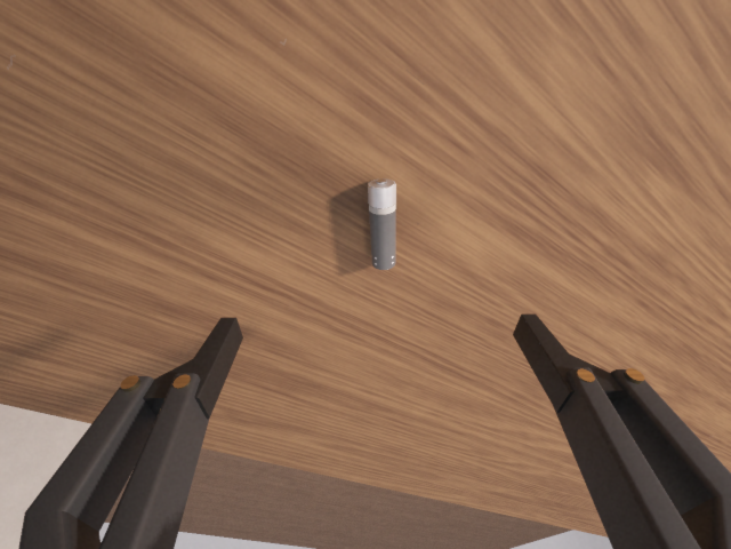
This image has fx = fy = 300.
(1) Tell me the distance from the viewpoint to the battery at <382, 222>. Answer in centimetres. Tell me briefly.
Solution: Seen from the camera, the battery at <382, 222> lies at a depth of 15.9 centimetres.
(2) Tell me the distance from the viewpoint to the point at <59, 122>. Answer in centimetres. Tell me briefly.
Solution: Seen from the camera, the point at <59, 122> lies at a depth of 14.0 centimetres.
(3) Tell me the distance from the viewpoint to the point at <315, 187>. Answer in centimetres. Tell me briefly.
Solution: Seen from the camera, the point at <315, 187> lies at a depth of 16.1 centimetres.
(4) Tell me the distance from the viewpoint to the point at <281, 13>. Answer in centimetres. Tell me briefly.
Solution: Seen from the camera, the point at <281, 13> lies at a depth of 11.9 centimetres.
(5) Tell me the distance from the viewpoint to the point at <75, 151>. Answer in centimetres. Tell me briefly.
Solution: Seen from the camera, the point at <75, 151> lies at a depth of 14.7 centimetres.
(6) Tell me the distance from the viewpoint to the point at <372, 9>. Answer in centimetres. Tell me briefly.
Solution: Seen from the camera, the point at <372, 9> lies at a depth of 11.9 centimetres.
